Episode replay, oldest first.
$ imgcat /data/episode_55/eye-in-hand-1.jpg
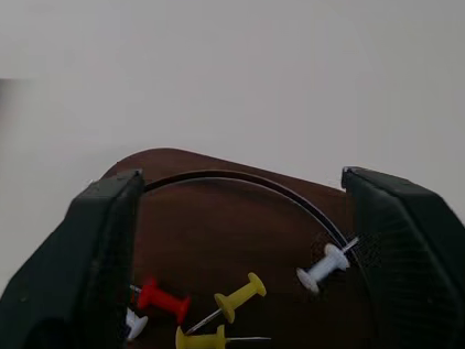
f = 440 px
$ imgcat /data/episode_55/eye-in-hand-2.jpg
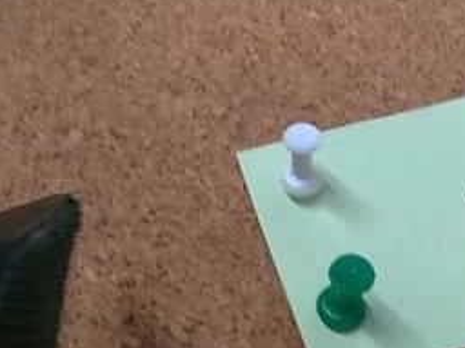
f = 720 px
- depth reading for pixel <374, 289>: 12.3 cm
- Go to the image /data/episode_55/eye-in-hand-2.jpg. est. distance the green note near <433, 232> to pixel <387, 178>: 1.4 cm
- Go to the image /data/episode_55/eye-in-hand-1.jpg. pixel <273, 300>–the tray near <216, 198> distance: 3.8 cm
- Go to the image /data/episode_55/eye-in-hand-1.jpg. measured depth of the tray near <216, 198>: 15.0 cm
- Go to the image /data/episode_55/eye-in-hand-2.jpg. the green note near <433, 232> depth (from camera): 12.9 cm
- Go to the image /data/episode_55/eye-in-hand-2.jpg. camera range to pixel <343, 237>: 12.9 cm
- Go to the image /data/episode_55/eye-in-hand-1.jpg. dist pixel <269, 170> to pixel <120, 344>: 9.6 cm
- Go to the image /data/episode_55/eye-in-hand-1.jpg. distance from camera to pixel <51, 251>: 6.7 cm
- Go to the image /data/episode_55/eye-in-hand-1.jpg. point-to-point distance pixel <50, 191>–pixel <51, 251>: 9.1 cm
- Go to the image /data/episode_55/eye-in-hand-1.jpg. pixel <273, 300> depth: 13.6 cm
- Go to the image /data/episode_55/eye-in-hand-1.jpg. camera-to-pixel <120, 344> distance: 8.0 cm
